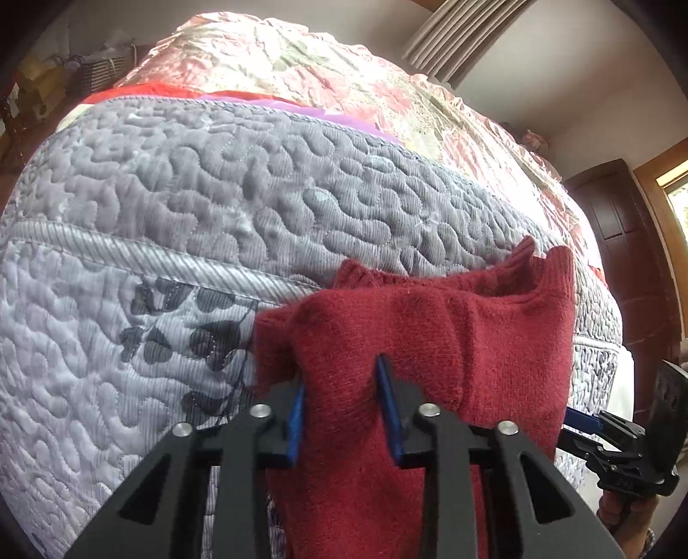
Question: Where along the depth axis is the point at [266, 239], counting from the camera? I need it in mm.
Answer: approx. 157 millimeters

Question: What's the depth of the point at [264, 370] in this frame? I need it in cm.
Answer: approx. 12.8 centimeters

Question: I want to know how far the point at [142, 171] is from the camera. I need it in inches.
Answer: approx. 4.7 inches

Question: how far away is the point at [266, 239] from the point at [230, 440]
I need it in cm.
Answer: approx. 12.3 centimeters

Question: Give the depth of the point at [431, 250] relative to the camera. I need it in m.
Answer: approx. 0.193 meters

